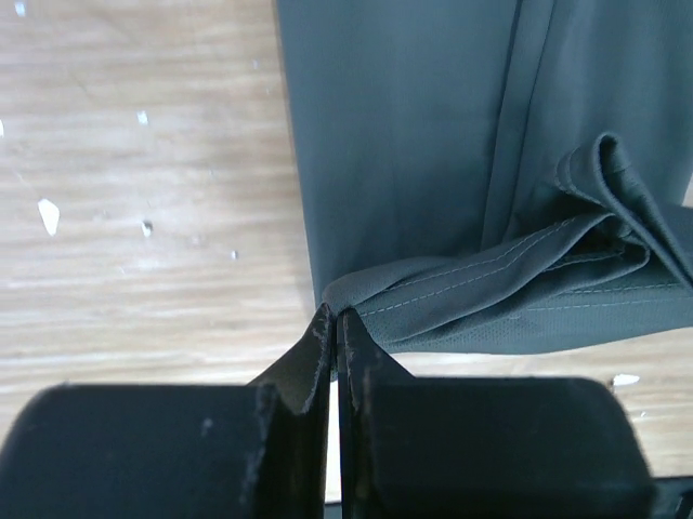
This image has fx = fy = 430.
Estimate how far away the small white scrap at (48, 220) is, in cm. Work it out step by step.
Real size ≈ 1.7 cm
Opposite edges: (48, 200), (48, 233)
Apparent size = 233 - 200 = 33 px
Distance = focal length · real size / apparent size = 430 · 1.7 / 33 = 22.2 cm
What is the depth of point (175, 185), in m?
0.205
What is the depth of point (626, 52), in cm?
18.8
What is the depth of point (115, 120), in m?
0.192
